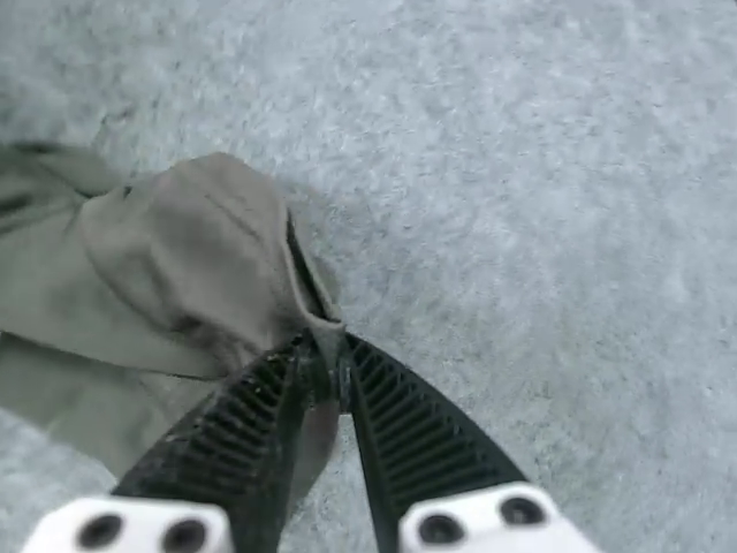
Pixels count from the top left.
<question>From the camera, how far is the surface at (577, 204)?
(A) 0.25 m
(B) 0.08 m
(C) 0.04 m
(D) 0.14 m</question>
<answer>(A) 0.25 m</answer>
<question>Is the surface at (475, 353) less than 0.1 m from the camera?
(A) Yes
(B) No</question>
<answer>(B) No</answer>
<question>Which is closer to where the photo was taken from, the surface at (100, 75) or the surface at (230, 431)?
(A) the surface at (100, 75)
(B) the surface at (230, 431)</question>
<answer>(B) the surface at (230, 431)</answer>
